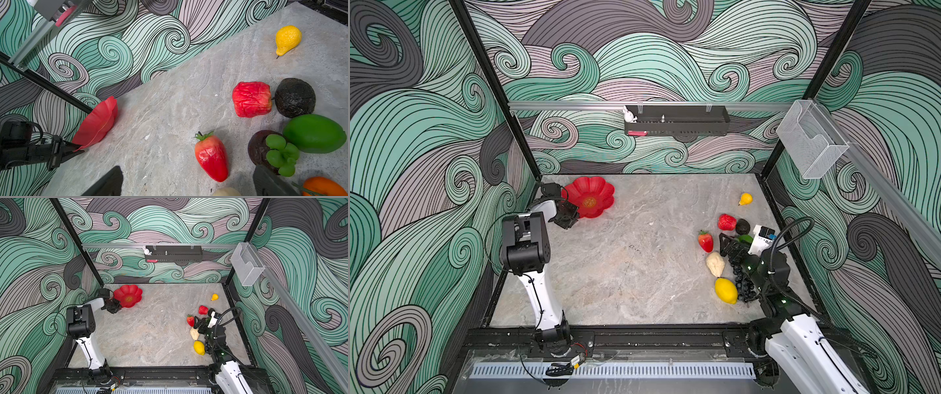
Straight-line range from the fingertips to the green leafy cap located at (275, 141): 14.9 centimeters.
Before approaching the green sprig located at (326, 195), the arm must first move 15.5 centimeters to the right and 7.1 centimeters down.
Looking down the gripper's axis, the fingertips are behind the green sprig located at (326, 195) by 2.2 centimeters.
